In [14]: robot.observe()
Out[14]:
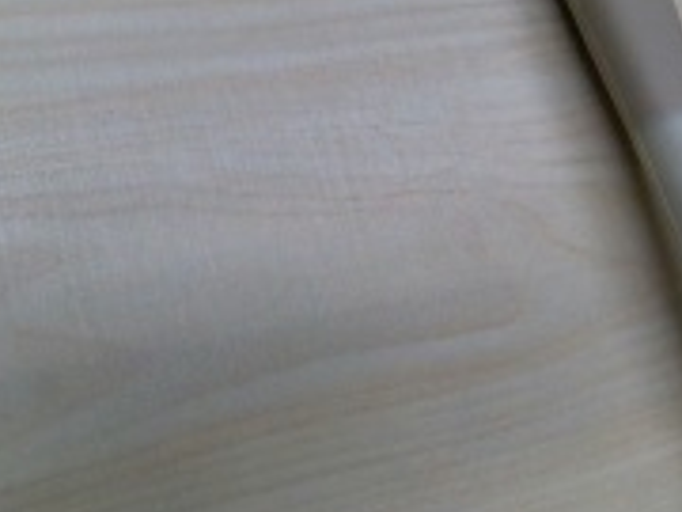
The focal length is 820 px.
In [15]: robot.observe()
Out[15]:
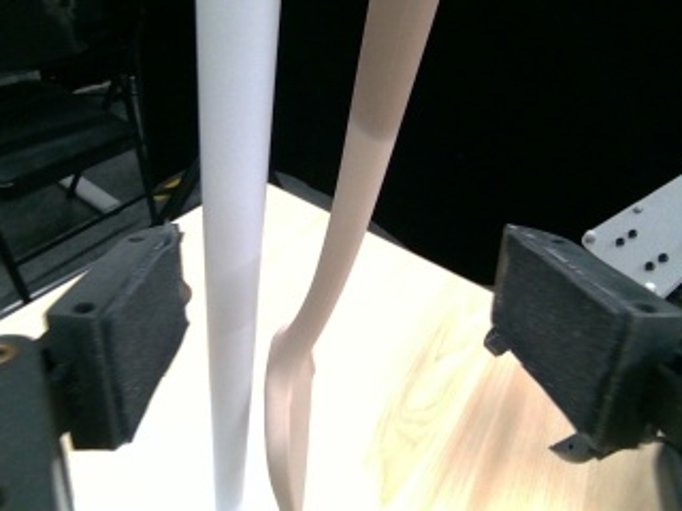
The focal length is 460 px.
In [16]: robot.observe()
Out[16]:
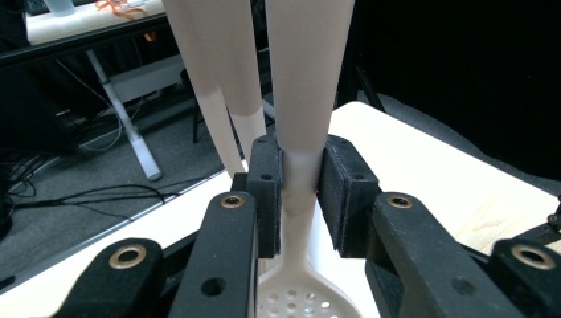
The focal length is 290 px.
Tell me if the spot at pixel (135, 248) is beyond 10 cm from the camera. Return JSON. {"value": false}
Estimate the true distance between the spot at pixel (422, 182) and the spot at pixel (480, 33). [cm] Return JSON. {"value_cm": 89.3}
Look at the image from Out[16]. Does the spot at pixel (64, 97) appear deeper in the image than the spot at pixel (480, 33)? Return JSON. {"value": true}
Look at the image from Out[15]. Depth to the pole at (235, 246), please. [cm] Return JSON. {"value_cm": 14.0}
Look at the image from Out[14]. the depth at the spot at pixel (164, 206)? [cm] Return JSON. {"value_cm": 15.4}
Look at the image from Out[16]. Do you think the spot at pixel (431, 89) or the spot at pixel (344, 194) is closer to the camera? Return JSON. {"value": "spot at pixel (344, 194)"}
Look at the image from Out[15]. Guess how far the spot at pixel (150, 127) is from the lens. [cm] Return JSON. {"value_cm": 139.7}
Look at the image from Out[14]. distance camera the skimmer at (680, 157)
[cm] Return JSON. {"value_cm": 16.2}
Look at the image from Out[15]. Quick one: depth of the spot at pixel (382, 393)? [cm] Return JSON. {"value_cm": 42.9}
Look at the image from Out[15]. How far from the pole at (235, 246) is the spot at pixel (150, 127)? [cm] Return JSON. {"value_cm": 143.5}
